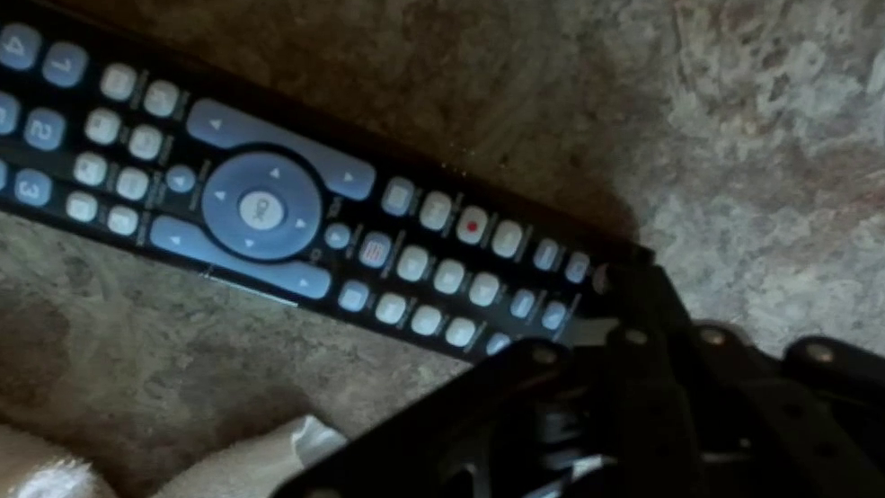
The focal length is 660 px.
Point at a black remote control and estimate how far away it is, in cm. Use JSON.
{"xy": [111, 140], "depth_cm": 14.1}
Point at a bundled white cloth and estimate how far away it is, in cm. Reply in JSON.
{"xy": [24, 491], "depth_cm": 16.6}
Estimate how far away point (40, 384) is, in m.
0.197
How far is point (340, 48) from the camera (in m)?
0.161
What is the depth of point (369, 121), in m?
0.170
